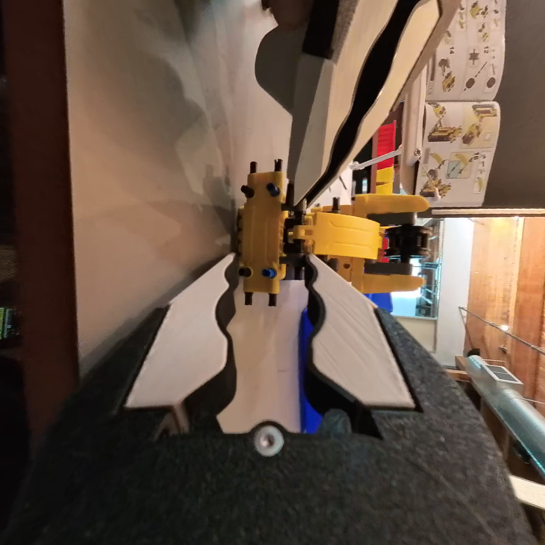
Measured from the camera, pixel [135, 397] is 2.5 inches away.
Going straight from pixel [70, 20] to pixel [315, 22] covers 3.1 inches.
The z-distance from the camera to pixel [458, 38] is 17.3 inches.
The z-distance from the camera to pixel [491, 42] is 17.3 inches.
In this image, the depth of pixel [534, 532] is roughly 134.2 inches.
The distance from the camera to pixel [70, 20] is 3.1 inches.
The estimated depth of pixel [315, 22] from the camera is 3.7 inches.
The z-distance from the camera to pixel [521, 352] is 167.3 inches.
